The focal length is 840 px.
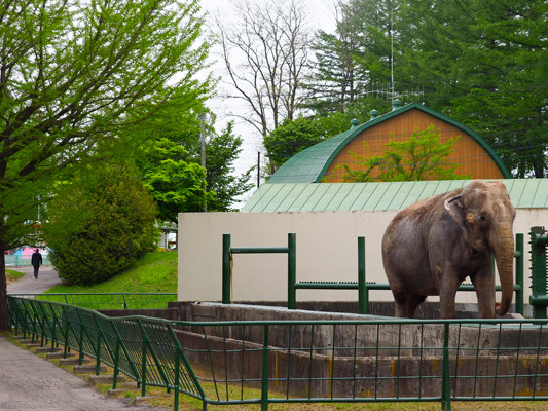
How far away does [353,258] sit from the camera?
20086 millimetres

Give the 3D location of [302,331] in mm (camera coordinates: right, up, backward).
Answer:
(456, -1997, -13350)

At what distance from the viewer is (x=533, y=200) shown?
19.4 meters

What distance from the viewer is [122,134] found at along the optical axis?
2005cm

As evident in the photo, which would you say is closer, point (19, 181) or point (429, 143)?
point (19, 181)

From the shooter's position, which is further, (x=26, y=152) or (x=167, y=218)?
(x=167, y=218)

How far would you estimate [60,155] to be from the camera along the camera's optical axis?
20.6m

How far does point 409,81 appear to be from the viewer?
55702 mm

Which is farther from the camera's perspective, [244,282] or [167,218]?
[167,218]

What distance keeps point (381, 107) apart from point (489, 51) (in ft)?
31.9

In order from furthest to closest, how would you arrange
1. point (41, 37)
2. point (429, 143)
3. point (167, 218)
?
point (167, 218), point (429, 143), point (41, 37)

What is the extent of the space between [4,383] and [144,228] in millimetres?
27409

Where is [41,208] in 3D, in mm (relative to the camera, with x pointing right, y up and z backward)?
(-5812, -64, -20981)

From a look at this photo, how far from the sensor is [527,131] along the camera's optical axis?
44534mm

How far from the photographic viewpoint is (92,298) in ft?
90.8

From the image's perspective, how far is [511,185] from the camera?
2035 centimetres

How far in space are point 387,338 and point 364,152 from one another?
25.7 meters

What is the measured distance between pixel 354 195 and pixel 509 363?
40.7 feet

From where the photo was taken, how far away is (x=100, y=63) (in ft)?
62.7

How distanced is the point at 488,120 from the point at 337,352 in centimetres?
3743

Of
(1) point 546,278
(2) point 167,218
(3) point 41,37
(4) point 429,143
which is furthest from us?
(2) point 167,218

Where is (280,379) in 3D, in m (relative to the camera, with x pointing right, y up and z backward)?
(0.06, -1.77, -8.56)

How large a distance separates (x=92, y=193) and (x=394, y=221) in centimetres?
2715
